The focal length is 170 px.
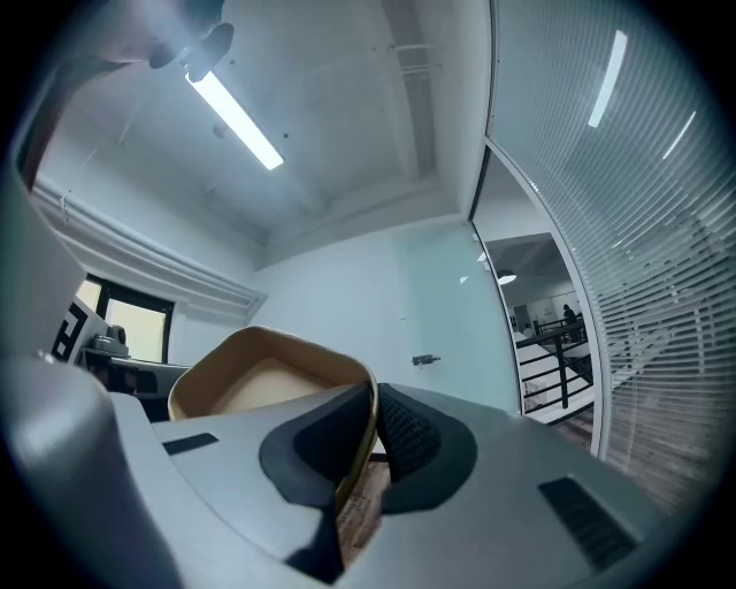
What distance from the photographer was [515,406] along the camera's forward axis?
3.913ft

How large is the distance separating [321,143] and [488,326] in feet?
10.074

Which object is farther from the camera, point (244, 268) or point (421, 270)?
point (244, 268)

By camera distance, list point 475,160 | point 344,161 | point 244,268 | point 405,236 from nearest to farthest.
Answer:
point 475,160
point 405,236
point 344,161
point 244,268

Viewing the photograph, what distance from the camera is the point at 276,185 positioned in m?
2.346

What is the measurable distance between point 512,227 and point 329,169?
2822 mm

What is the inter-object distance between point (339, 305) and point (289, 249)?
5.378ft

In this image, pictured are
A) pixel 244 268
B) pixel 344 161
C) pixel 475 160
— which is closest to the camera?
pixel 475 160

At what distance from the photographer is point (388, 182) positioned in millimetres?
2678

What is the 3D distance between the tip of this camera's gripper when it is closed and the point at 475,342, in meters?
1.755

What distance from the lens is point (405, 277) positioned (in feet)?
6.160

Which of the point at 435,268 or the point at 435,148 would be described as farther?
the point at 435,148

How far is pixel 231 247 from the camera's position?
2.437 meters

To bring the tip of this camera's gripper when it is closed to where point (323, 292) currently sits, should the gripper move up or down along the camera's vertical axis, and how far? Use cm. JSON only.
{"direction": "up", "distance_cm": 9.8}

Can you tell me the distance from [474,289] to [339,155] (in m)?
2.583

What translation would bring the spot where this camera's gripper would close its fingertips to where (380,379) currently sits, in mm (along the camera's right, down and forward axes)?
(120, 820, 1632)

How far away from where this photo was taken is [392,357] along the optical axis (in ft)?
5.794

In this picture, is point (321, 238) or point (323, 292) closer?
point (323, 292)

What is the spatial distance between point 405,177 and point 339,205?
1.227 m

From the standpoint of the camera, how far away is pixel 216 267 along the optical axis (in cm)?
213.5

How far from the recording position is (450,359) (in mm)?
1510

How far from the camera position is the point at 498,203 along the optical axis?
2.067 meters

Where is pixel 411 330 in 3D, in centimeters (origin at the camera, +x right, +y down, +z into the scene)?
(41.6, 34.4, 169.8)

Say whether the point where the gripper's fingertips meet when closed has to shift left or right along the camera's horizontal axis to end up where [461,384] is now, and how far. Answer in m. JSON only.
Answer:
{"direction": "right", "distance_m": 0.863}

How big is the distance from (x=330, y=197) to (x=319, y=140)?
1.011 m

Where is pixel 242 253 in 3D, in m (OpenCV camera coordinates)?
(-2.234, -0.750, 2.631)

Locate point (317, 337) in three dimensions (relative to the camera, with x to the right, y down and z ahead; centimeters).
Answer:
(-63.4, 51.1, 208.0)
